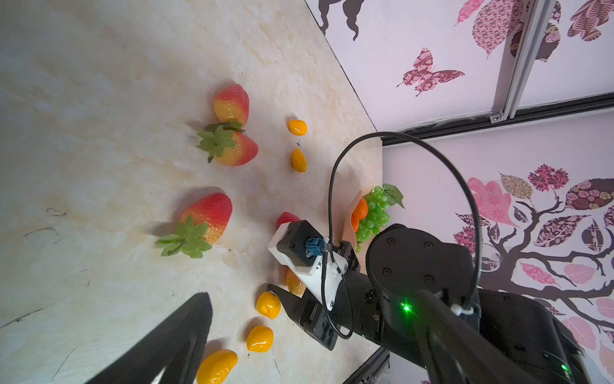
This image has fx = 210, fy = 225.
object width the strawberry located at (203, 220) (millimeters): 37
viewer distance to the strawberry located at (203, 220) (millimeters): 192
